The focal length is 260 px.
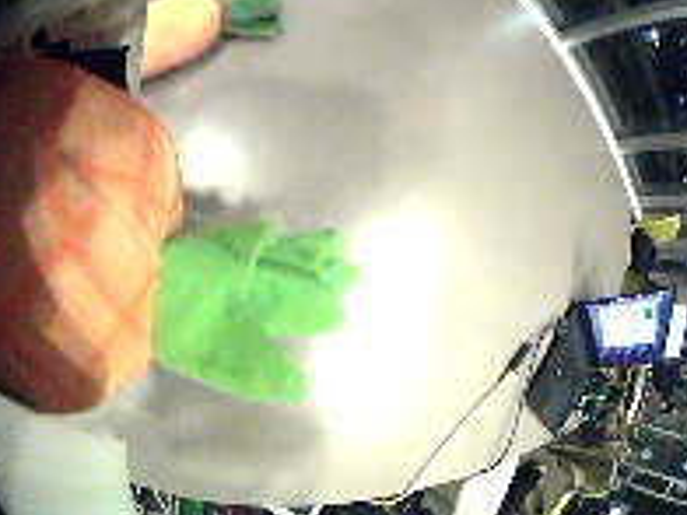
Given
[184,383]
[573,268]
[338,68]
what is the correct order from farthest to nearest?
[573,268] > [338,68] > [184,383]

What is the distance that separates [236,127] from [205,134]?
2.7 centimetres

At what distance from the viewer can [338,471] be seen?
0.265 meters

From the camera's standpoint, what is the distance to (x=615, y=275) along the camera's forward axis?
1.924 feet

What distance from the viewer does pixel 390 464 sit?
0.961 feet

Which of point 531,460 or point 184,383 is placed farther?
point 531,460

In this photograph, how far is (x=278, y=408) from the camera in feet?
0.782

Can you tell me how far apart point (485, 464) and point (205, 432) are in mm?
494

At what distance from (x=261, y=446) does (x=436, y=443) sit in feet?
0.816

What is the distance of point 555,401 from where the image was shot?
1.446 feet

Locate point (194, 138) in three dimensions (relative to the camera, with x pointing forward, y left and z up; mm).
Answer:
(197, 129, 96)

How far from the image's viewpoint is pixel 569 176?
0.408 metres

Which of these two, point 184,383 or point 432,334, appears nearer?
point 184,383

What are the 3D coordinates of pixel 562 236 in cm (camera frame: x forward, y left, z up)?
(40.9, -43.6, 4.2)

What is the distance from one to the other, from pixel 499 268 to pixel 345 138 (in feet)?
0.917

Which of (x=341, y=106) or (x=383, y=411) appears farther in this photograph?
(x=383, y=411)

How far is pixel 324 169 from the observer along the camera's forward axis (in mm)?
240

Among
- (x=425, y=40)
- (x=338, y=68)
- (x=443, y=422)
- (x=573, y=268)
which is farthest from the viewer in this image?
(x=573, y=268)

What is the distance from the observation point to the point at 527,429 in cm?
42.7

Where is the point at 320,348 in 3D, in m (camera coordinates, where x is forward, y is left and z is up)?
(0.251, 0.024, -0.088)

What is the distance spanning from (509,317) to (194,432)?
1.451 feet

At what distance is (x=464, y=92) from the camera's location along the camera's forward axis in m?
0.291

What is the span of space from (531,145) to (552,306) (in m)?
0.322
